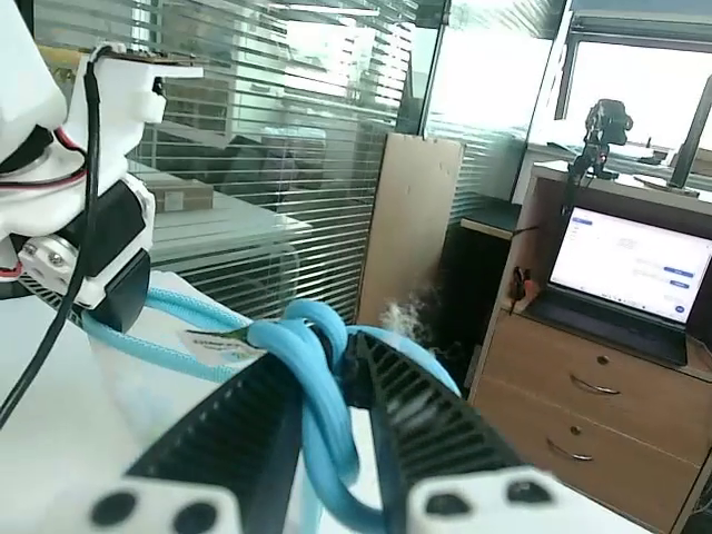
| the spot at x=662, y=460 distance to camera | 1.24 metres. |
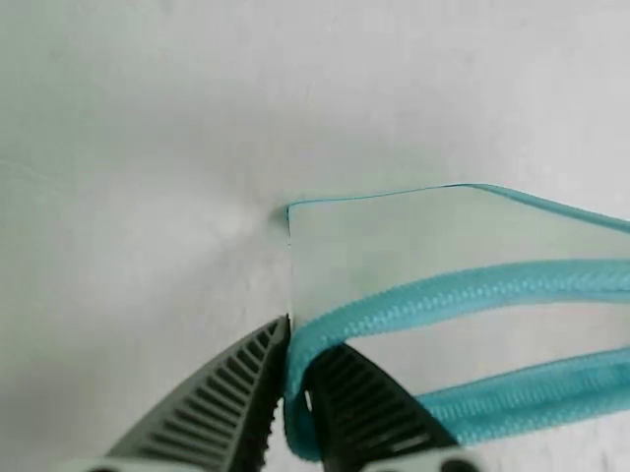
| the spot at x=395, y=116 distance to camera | 0.30 metres. |
